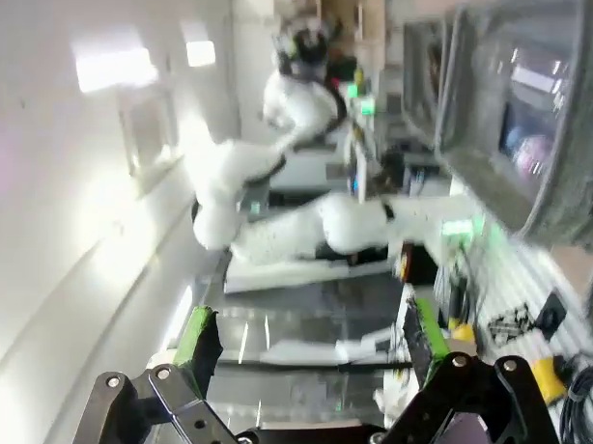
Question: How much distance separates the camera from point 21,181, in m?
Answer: 1.402 m

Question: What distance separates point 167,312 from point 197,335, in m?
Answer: 3.174 m

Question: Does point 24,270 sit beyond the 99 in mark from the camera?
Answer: Nope

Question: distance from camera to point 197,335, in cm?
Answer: 11.8 cm

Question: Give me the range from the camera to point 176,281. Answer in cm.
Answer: 317.9 cm

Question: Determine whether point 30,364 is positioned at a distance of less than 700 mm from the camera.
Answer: Nope

